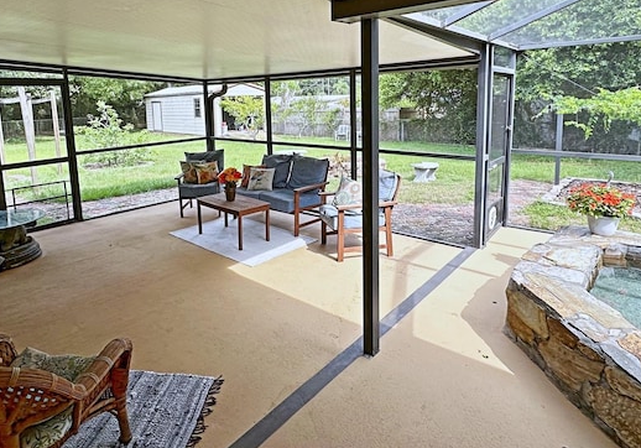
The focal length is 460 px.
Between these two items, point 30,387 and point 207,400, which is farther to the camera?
point 207,400

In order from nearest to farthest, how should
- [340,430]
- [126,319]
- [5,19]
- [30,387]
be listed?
1. [30,387]
2. [340,430]
3. [5,19]
4. [126,319]

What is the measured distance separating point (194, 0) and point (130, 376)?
7.36 feet

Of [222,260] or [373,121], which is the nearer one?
[373,121]

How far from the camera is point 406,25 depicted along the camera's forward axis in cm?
301

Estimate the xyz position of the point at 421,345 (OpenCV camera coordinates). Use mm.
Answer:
(687, 825, 3120)

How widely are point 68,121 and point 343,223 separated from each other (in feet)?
14.0

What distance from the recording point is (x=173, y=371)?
9.63 feet

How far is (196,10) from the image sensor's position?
283 centimetres

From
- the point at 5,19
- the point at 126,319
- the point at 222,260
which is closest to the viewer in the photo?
the point at 5,19

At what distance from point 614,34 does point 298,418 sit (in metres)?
4.52

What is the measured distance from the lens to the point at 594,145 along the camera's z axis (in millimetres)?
4952

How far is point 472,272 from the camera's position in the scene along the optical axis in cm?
435

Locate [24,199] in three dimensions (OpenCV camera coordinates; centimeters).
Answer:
(-384, -32, 617)

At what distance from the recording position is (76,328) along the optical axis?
3.53 meters

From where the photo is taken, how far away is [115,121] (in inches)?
298

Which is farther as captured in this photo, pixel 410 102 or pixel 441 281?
pixel 410 102

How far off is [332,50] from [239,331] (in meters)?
2.86

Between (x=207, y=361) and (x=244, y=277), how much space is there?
1445 mm

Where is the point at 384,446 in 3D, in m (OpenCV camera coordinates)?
(0.31, 1.08, 2.26)

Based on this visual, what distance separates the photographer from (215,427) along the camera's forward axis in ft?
8.00

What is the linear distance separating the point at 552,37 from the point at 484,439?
4.15m

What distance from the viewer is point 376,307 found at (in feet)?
9.69
